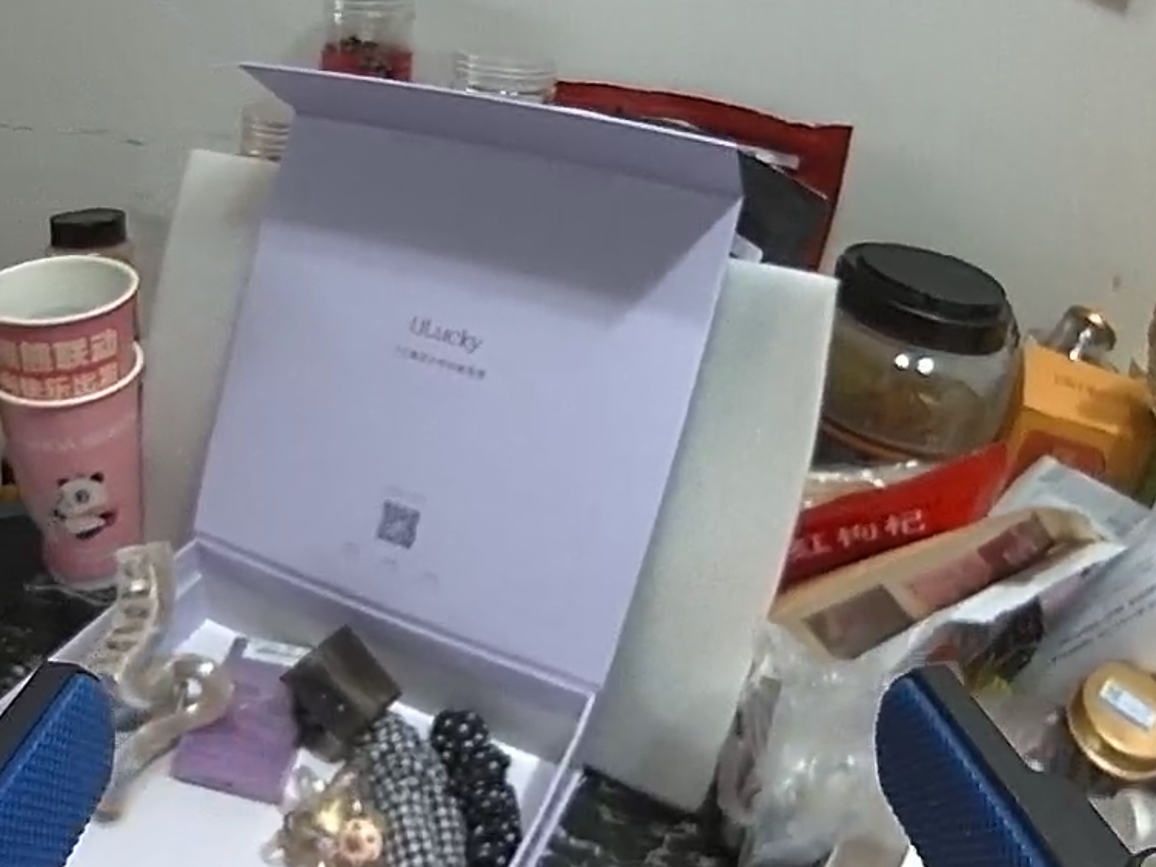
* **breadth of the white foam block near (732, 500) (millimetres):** 57
